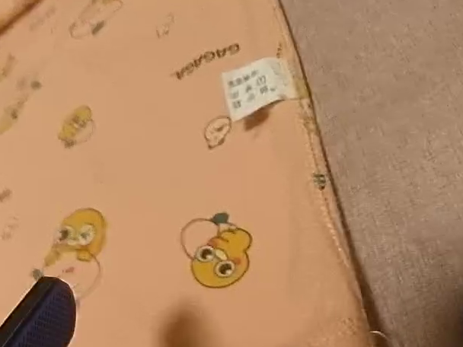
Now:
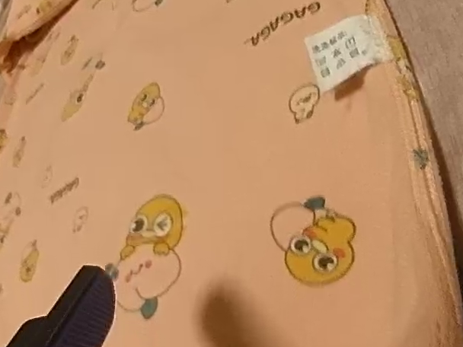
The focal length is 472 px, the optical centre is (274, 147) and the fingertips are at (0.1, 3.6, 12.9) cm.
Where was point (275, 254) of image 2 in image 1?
[183, 261]
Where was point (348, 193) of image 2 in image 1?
[251, 210]
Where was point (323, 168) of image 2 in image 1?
[230, 188]
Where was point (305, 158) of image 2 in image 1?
[215, 179]
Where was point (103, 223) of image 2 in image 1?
[31, 232]
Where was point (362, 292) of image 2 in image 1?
[255, 294]
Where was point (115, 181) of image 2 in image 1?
[44, 194]
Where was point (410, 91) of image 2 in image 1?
[310, 125]
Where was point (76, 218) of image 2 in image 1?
[5, 226]
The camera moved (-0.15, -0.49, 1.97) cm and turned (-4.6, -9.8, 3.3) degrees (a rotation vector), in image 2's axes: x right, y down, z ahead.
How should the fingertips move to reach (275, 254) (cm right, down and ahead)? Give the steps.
Match in image 1: (183, 261)
Lens distortion: too large to triangulate
Estimated depth ≈ 12.9 cm
Right of the camera = (x - centre x) × depth / focal length = (275 - 274) × 12.9 / 472 = 0.0 cm
Down from the camera = (y - centre y) × depth / focal length = (254 - 147) × 12.9 / 472 = 2.9 cm
Offset = (right, down, depth) - fingertips = (0.0, 2.9, 12.9) - (0.1, 3.6, 12.9) = (-0.1, -0.7, 0.0) cm
Between the fingers? yes
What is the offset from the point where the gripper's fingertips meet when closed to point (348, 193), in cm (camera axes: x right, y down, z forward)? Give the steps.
Match in image 1: (251, 210)
Lens distortion: small
Corrected for the turn = (251, 210) rotated by (4.6, 9.8, -3.3) degrees = (334, 171)
Parallax in y = 171 - 193 = -22 px
Pixels from centre = 171 - 147 = 24 px
Depth = (focal length × move down - pixels from centre × move ahead) / parallax = (472 × (-0.49) - 24 × 1.97) / (-22) = (-231.28 - 47.28) / (-22) = -278.56 / (-22) = 12.7 cm
Right of the camera = (x - centre x) × depth / focal length = (348 - 274) × 12.7 / 472 = 2.0 cm
Down from the camera = (y - centre y) × depth / focal length = (193 - 147) × 12.7 / 472 = 1.2 cm
Offset = (right, down, depth) - fingertips = (2.0, 1.2, 12.7) - (0.1, 3.6, 12.9) = (1.9, -2.4, -0.2) cm
Between the fingers? no
